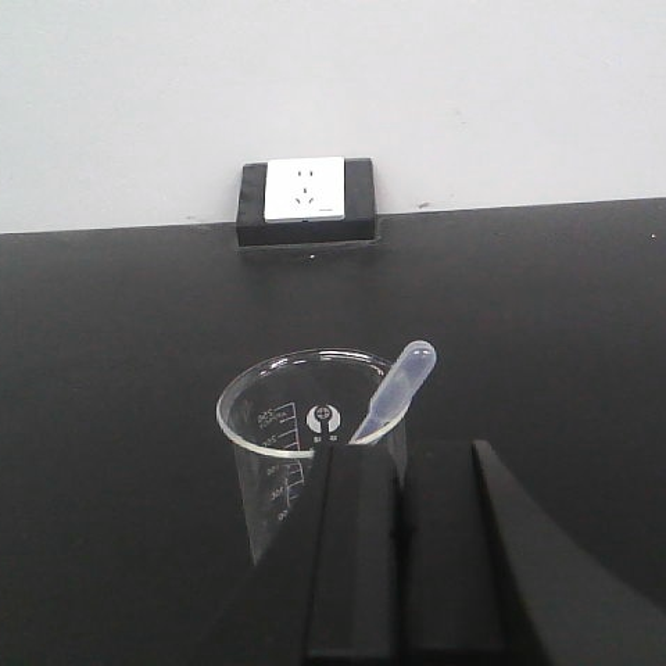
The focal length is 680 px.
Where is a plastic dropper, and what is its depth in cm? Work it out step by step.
Position in the image: (394, 390)
Opposite edges: (379, 386), (410, 405)
Span in pixels = sqrt((410 - 379)^2 + (405 - 386)^2) = 36 px
True span ≈ 1.3 cm
Depth = focal length * true span / span in pixels = 680 * 1.3 / 36 = 24.6 cm
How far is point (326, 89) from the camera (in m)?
0.742
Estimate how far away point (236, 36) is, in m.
0.718
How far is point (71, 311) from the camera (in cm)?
59.6
